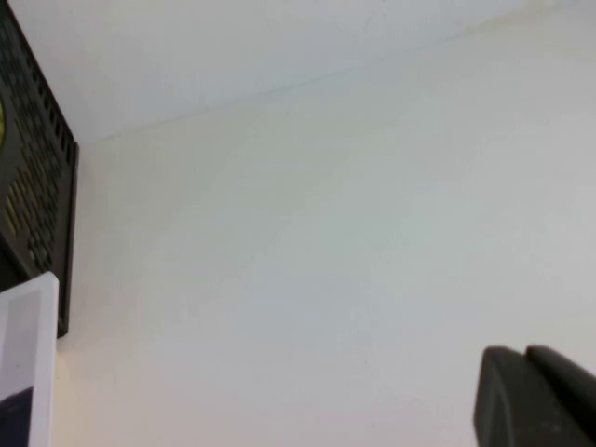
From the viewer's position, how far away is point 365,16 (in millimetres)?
568

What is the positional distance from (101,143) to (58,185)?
0.115 meters

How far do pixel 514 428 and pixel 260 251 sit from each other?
1.046 feet

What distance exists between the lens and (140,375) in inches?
13.13

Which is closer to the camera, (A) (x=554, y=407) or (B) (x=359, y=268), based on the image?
(A) (x=554, y=407)

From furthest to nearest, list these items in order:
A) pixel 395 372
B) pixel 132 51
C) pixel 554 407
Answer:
pixel 132 51, pixel 395 372, pixel 554 407

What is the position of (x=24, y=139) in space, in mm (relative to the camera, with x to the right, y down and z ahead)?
(-194, -69, 407)

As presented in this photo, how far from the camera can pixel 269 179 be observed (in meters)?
0.466

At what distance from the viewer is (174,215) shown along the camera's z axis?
449mm

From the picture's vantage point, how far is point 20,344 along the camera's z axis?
0.302 m

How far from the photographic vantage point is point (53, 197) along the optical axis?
430 mm

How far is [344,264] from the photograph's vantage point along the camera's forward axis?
1.237 ft

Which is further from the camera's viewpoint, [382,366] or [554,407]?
[382,366]

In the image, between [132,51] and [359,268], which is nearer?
[359,268]

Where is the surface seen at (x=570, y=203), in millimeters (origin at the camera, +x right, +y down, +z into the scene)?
(185, -22, 384)

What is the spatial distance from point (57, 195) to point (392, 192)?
259mm

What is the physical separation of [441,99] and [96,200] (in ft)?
1.048

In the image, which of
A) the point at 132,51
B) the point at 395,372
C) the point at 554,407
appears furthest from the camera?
the point at 132,51

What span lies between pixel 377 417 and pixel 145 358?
144 mm

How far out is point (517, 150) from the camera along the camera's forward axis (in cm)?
44.0

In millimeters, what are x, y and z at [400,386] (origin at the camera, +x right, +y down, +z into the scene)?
(56, 80, 301)

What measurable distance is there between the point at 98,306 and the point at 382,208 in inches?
8.30

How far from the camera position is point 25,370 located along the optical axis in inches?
11.39
